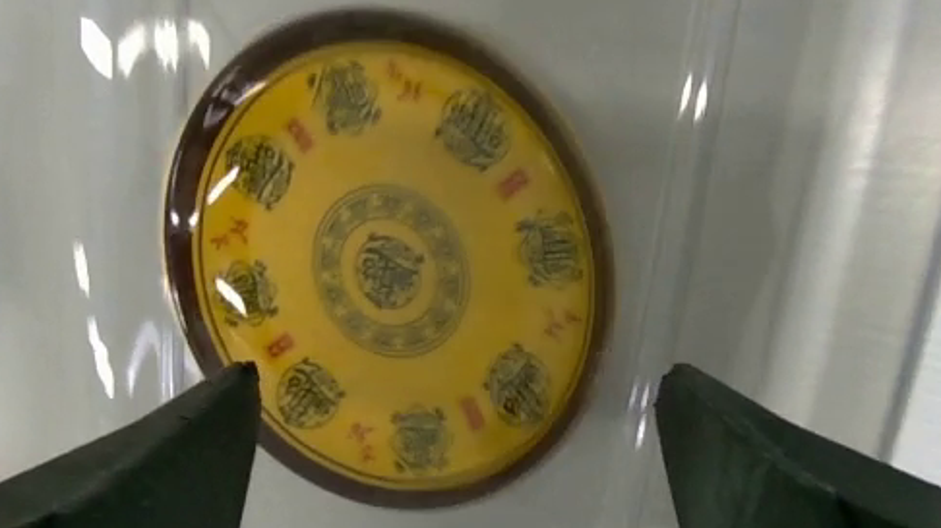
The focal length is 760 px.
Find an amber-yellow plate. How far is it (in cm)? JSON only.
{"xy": [388, 234], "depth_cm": 24.0}
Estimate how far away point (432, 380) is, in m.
0.245
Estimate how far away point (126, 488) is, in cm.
9.0
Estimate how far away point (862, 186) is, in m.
0.212
